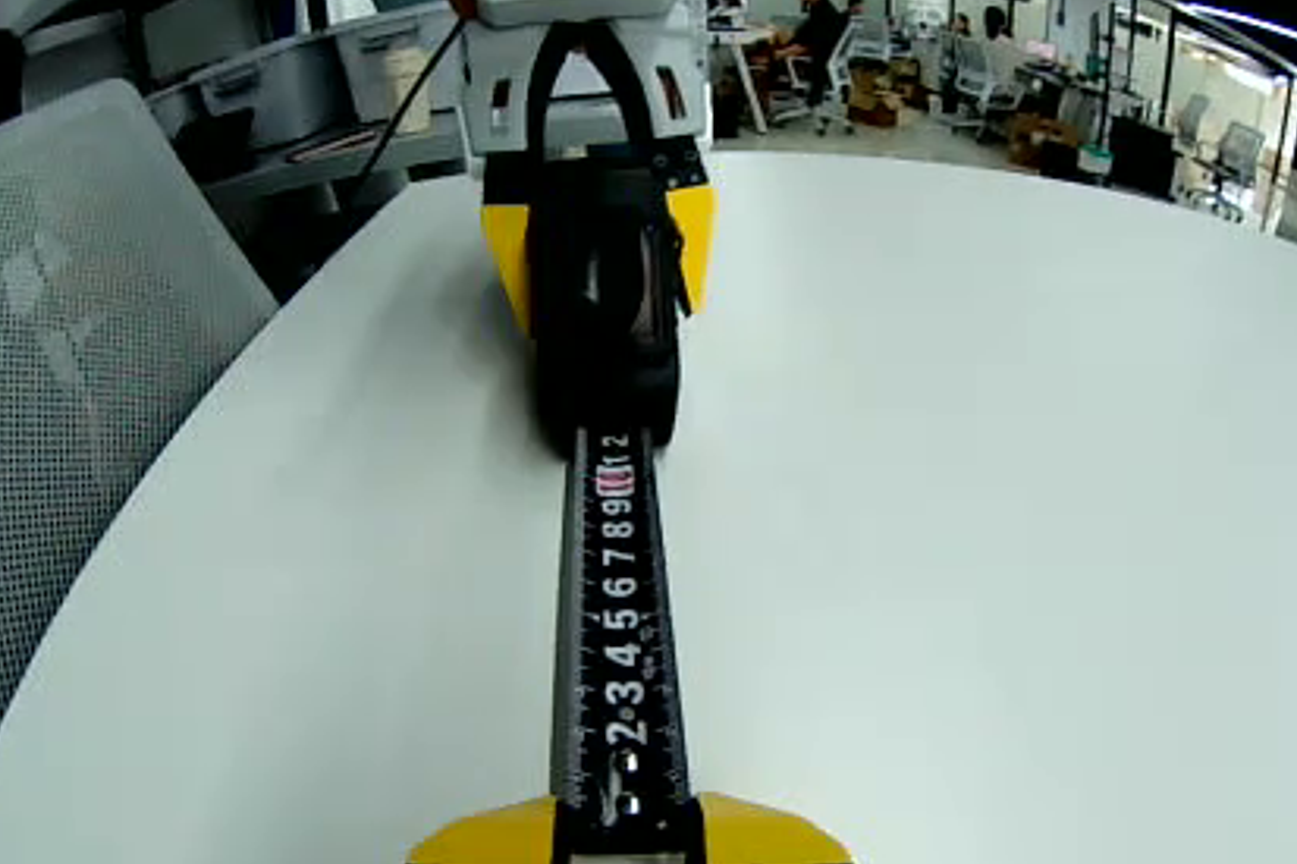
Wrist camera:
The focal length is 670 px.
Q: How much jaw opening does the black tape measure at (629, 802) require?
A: 2.4 cm.
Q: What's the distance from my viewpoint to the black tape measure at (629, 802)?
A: 11.9 cm.
